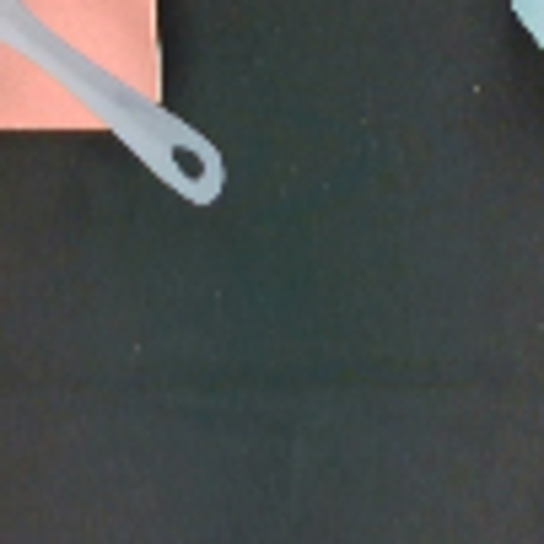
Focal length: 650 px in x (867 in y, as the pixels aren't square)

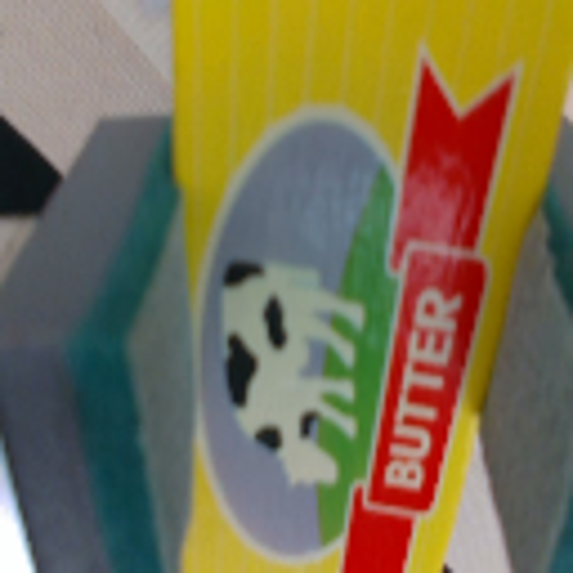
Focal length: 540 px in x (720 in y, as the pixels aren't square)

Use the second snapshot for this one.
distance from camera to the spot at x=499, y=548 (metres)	0.231
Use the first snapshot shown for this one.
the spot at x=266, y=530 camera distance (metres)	0.375
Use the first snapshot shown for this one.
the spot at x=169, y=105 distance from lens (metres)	0.302
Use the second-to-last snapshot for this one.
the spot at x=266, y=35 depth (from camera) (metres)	0.293
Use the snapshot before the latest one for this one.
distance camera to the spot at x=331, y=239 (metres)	0.323
